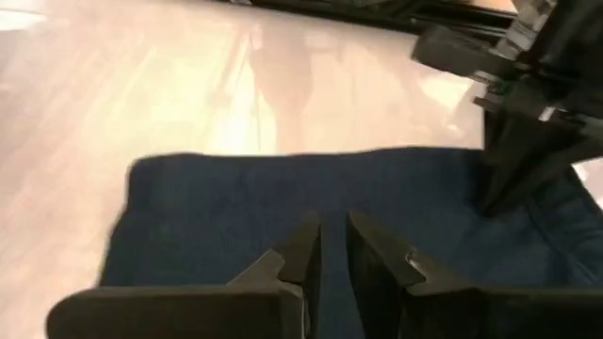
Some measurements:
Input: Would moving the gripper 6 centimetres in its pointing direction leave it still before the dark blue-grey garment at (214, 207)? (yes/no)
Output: yes
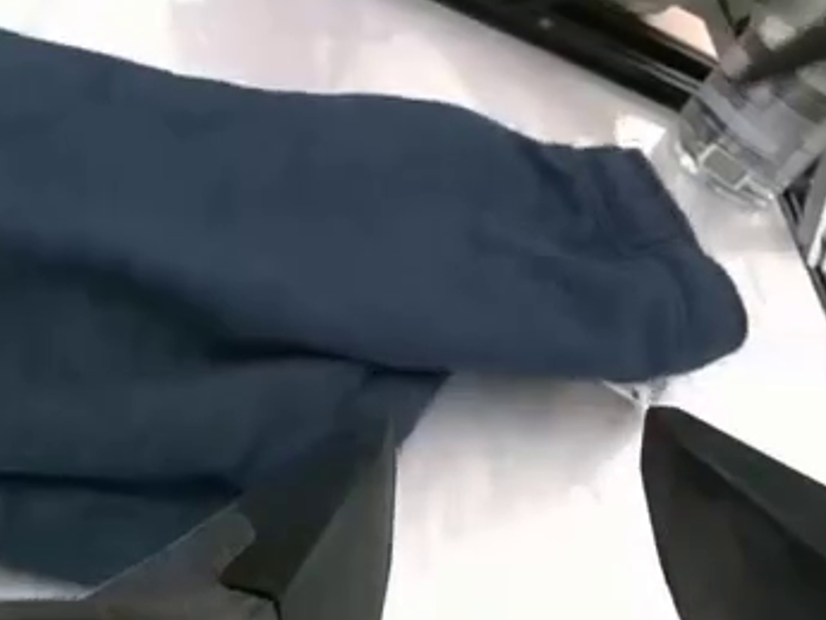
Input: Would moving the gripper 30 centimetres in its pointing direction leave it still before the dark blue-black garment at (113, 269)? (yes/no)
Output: no
